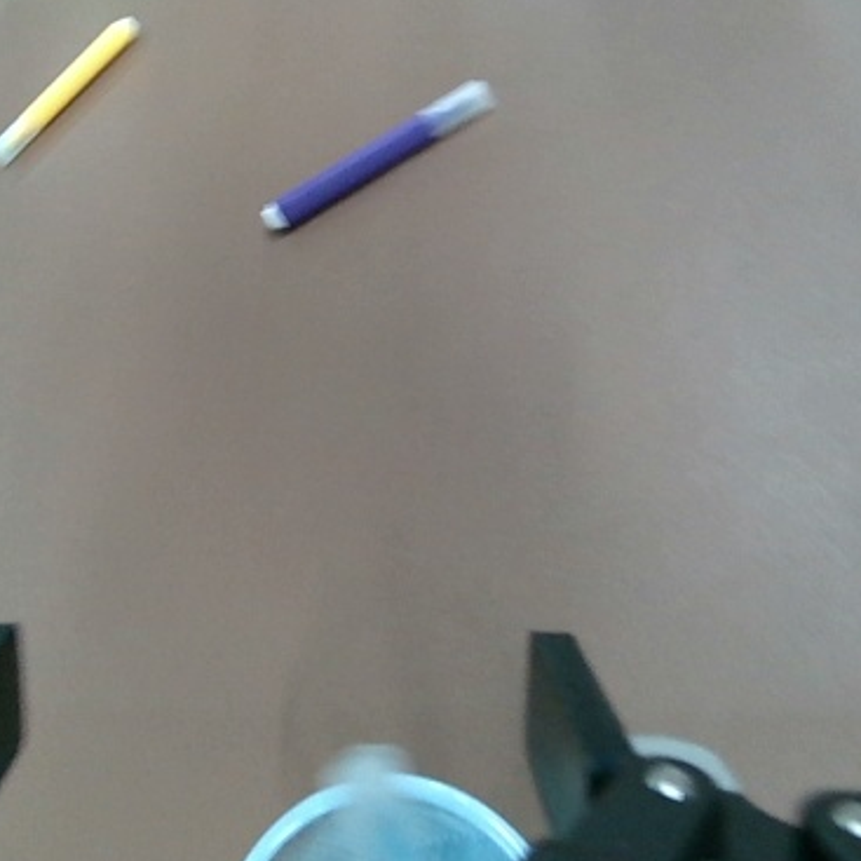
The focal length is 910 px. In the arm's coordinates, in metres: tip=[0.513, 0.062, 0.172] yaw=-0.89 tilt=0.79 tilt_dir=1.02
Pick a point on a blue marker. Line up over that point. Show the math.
Blue marker: pixel (470, 99)
Going straight down, the gripper lands at: (483, 791)
Gap right in the image ~ 0.030 m
Gap up in the image ~ 0.321 m
Image right, in the arm's axes = (cos(yaw), sin(yaw)) = (cos(-0.89), sin(-0.89)) = (0.629, -0.777)
Image up, in the arm's axes = (-sin(yaw), cos(yaw)) = (0.777, 0.629)
Move = gap right * image right + gap up * image up = 0.030 * (0.629, -0.777) + 0.321 * (0.777, 0.629) = (0.268, 0.179) m
New position = tip + move = (0.513, 0.062) + (0.268, 0.179) = (0.781, 0.241) m
Length of the move = sqrt(0.268**2 + 0.179**2) = 0.322 m
Lined up before moving (within 0.02 m)? 0.322 >= 0.02, so no
